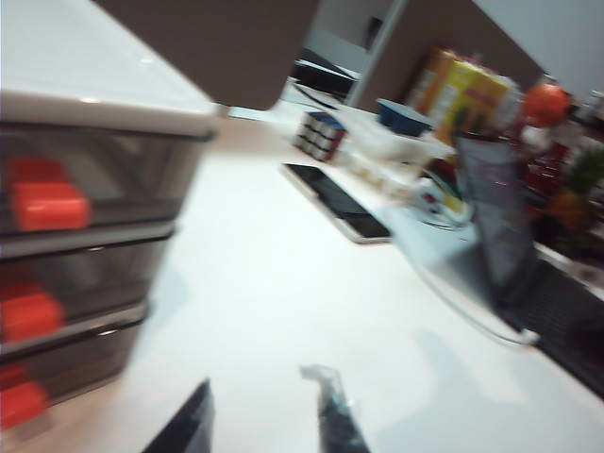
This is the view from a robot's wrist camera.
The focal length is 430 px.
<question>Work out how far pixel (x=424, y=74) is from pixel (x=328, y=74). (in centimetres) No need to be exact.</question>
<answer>As the crow flies, pixel (x=424, y=74) to pixel (x=328, y=74) is 34 cm.</answer>
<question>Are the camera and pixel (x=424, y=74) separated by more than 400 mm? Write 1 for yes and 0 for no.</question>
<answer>1</answer>
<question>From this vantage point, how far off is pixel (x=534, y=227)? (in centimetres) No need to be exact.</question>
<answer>Seen from the camera, pixel (x=534, y=227) lies at a depth of 79 cm.</answer>
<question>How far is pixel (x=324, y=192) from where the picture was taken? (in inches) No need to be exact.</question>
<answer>The range from the camera to pixel (x=324, y=192) is 22 in.</answer>
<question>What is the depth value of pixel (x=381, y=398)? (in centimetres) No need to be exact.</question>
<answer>The distance from the camera to pixel (x=381, y=398) is 31 cm.</answer>
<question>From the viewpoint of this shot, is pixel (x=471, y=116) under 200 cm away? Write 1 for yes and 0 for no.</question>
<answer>1</answer>
